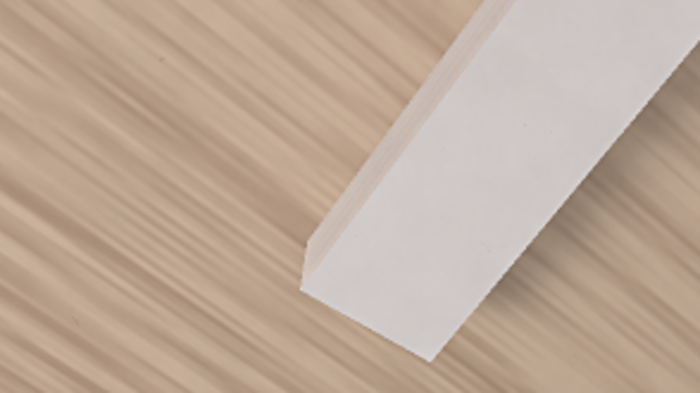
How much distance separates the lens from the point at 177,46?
0.833ft

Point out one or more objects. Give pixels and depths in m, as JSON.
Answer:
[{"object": "block", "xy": [510, 120], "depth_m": 0.236}]

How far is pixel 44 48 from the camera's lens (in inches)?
10.06

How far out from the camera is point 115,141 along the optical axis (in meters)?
0.27

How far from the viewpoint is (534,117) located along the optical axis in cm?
23.5

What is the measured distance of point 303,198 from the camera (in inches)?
10.59

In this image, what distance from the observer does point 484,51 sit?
0.753 feet
